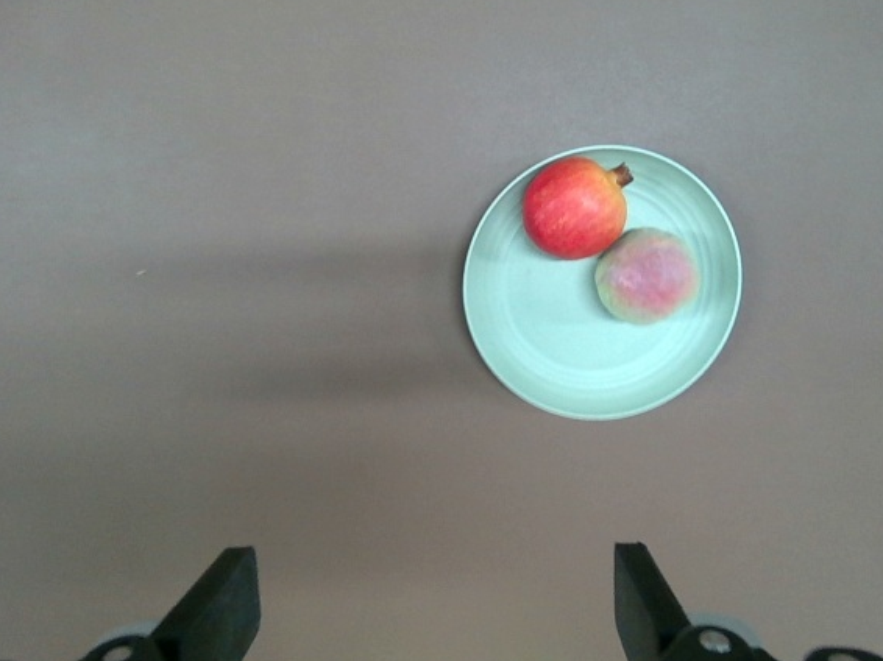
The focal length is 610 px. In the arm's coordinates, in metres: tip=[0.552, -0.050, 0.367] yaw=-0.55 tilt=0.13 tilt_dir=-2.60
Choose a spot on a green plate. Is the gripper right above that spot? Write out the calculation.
Green plate: at (568, 348)
Spot straight below the gripper: (484, 309)
Gap right in the picture ≈ 0.072 m
Gap up in the picture ≈ -0.035 m
Picture right, in the arm's axes = (cos(yaw), sin(yaw)) = (cos(-0.55), sin(-0.55)) = (0.853, -0.523)
Picture up, in the arm's axes = (-sin(yaw), cos(yaw)) = (0.523, 0.853)
Move = gap right · picture right + gap up · picture up = 0.072 · (0.853, -0.523) + (-0.035) · (0.523, 0.853) = (0.043, -0.068) m
New position = tip + move = (0.552, -0.050) + (0.043, -0.068) = (0.595, -0.118) m
Length of the move = √(0.043² + (-0.068)²) = 0.080 m
Lined up (within 0.02 m)? 0.080 ≥ 0.02, so no
